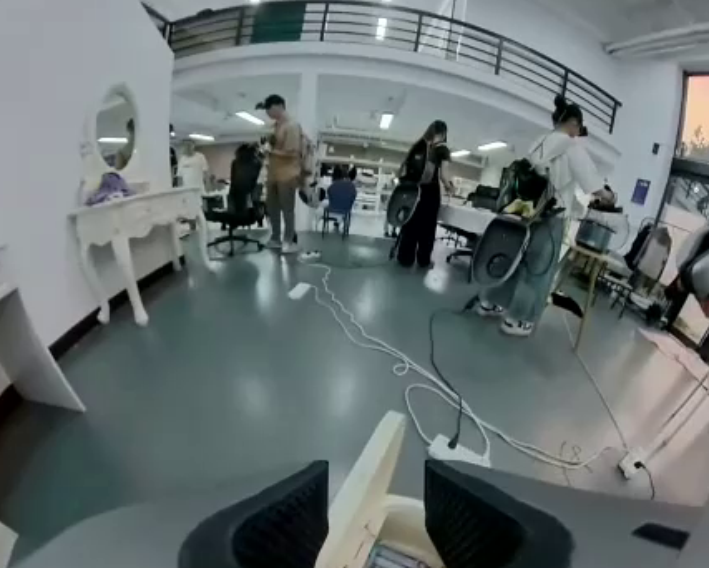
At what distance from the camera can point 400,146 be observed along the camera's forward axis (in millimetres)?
5732

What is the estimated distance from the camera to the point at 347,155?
5954 millimetres

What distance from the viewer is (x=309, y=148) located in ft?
8.434

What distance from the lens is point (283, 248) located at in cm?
291.9

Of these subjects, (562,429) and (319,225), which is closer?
(562,429)

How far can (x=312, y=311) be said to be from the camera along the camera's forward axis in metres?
1.656

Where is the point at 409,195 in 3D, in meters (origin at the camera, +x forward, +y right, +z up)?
(2.493, 0.532, 0.904)

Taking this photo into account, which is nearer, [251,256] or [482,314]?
[482,314]

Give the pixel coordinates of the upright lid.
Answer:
[362,487]

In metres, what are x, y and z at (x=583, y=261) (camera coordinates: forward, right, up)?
(3.755, 4.292, 0.650)

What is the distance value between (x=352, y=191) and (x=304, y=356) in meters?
2.968

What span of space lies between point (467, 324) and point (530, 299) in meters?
0.470

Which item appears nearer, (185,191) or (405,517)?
(405,517)

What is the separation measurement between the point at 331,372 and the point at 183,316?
43.43 inches

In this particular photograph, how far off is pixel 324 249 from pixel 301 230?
45.78 inches

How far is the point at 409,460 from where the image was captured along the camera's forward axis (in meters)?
0.699

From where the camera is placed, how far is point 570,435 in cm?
74.6

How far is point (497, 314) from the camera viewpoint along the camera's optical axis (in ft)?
5.888
